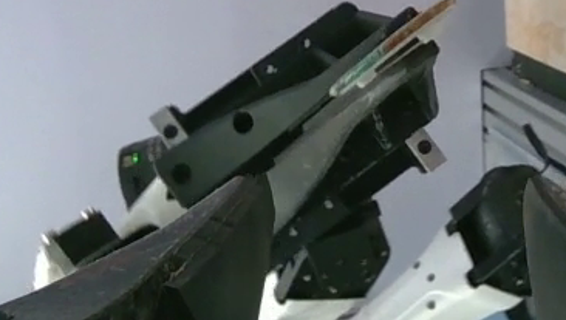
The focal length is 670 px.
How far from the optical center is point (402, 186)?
804 mm

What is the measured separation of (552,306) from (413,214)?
71.7 cm

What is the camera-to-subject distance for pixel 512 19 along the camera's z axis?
661 millimetres

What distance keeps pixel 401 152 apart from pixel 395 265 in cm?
58.5

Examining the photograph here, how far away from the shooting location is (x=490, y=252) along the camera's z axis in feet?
1.505

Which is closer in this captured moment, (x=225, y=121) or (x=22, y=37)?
(x=225, y=121)

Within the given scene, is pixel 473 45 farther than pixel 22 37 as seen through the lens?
Yes

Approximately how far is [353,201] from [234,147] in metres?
0.059

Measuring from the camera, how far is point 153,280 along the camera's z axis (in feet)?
0.300

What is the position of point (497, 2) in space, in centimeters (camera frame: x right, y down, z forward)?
(24.8, -18.3, 73.8)

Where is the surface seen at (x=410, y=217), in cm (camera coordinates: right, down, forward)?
(15.8, 7.0, 82.2)

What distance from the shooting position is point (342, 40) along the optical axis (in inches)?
10.50

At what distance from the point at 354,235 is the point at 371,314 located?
0.160 meters

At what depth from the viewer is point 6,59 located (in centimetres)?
69.4

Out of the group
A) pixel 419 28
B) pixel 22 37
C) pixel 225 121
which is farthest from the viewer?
pixel 22 37

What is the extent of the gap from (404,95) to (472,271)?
0.246 m

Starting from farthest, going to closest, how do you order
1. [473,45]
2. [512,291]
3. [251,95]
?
1. [473,45]
2. [512,291]
3. [251,95]

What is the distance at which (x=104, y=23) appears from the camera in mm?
694

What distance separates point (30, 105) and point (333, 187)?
522 mm

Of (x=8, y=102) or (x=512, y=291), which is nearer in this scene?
(x=512, y=291)

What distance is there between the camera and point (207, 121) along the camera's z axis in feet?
0.935

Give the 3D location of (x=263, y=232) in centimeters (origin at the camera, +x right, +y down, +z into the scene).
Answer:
(-0.3, 1.5, 14.7)

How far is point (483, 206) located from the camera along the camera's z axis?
18.57 inches
